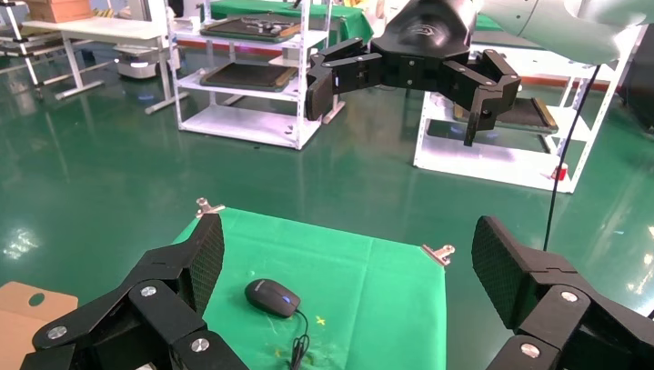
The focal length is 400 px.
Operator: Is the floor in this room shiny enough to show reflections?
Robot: Yes, the glossy floor shows bright reflections.
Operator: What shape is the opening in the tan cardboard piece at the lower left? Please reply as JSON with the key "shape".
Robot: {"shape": "oval"}
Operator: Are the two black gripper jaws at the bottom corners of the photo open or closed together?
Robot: They are open, with a wide gap between them.
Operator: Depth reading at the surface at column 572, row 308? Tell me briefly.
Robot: 3.9 inches, roughly.
